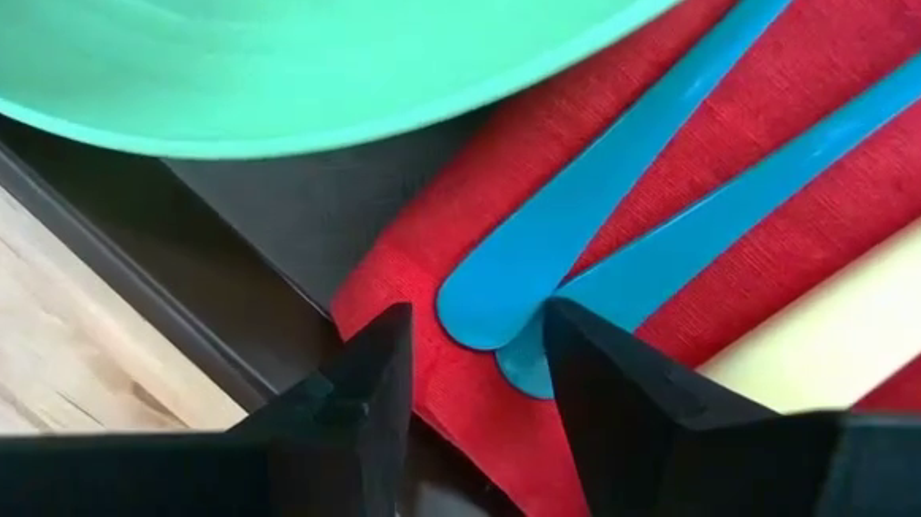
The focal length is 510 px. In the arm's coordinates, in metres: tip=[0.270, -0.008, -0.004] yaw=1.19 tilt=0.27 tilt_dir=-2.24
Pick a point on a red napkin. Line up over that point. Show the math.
Red napkin: at (802, 248)
Going straight down, the gripper lands at: (479, 320)
Gap right in the picture ≈ 0.058 m
Gap up in the picture ≈ 0.020 m
Picture right, in the arm's axes = (cos(yaw), sin(yaw)) = (cos(1.19), sin(1.19)) = (0.372, 0.928)
Picture up, in the arm's axes = (-sin(yaw), cos(yaw)) = (-0.928, 0.372)
Move = gap right × picture right + gap up × picture up = 0.058 × (0.372, 0.928) + 0.020 × (-0.928, 0.372) = (0.003, 0.061) m
New position = tip + move = (0.270, -0.008) + (0.003, 0.061) = (0.273, 0.053) m
Distance to move = √(0.003² + 0.061²) = 0.061 m
Already lined up (within 0.02 m)? 0.061 ≥ 0.02, so no
